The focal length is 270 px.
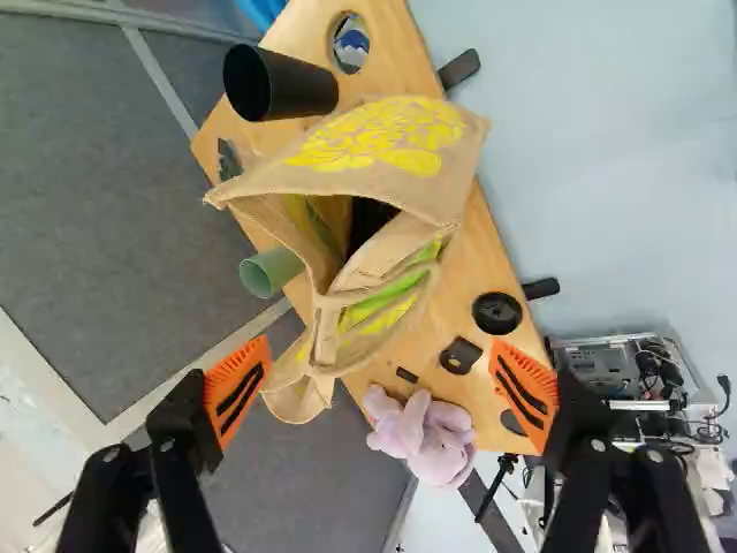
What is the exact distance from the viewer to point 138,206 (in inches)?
24.66

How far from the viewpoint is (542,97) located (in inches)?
34.86

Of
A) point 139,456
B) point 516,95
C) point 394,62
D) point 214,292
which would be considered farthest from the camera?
point 516,95

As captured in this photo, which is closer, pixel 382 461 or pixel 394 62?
pixel 394 62

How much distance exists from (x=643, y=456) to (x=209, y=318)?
0.78 metres

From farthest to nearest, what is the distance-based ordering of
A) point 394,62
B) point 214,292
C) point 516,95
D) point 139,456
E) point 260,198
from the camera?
point 516,95, point 214,292, point 394,62, point 260,198, point 139,456

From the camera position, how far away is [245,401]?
146 mm

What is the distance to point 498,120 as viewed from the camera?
3.181ft

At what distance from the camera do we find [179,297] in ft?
2.11

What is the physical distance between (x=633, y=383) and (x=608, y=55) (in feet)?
3.34

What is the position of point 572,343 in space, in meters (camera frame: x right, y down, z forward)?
(0.843, 0.250, 1.184)

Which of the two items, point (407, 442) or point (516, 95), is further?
point (516, 95)

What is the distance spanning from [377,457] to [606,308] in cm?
106.8

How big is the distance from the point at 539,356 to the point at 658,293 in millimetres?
834

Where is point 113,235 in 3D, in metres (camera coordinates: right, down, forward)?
(-0.569, -0.108, 0.579)

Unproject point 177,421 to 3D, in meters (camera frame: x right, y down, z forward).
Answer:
(-0.079, 0.053, 0.106)

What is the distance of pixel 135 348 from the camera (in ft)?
1.84

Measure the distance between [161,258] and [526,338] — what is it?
822 millimetres

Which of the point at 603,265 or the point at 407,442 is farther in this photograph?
the point at 603,265

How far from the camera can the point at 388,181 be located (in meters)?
0.20

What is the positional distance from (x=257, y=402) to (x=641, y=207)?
52.65 inches

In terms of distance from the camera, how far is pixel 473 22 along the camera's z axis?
2.861 feet

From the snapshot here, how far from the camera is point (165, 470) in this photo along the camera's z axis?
3.73 inches
